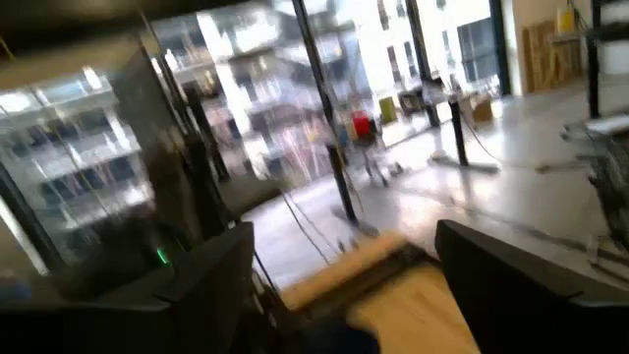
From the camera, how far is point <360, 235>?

2.58m

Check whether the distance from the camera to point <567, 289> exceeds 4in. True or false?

false

